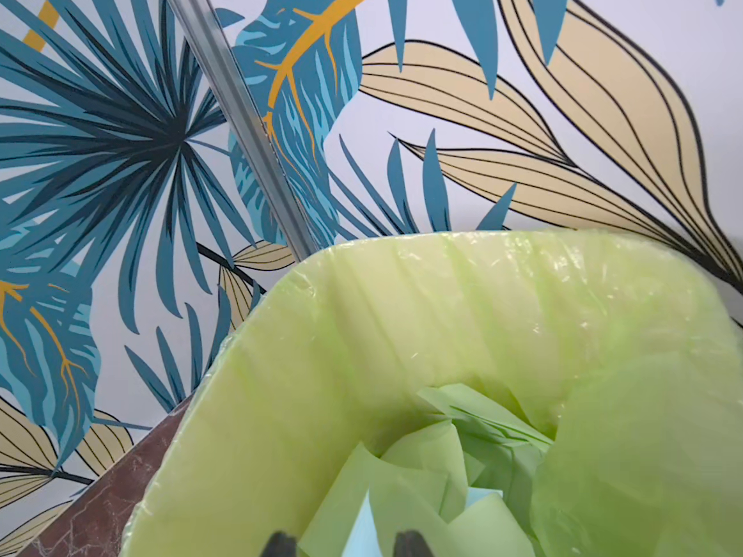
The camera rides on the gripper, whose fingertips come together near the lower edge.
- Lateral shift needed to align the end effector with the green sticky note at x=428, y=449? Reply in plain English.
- With respect to the gripper tips, the lateral displacement of the green sticky note at x=428, y=449 is 2.3 inches right.
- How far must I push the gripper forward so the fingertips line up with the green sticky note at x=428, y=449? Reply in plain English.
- Counting only the direction the gripper points, the green sticky note at x=428, y=449 is ahead of the jaw tips by 6.6 inches.
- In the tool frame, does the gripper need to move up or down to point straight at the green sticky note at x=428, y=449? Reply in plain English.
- In the end effector's frame, the vertical direction toward the green sticky note at x=428, y=449 is down.
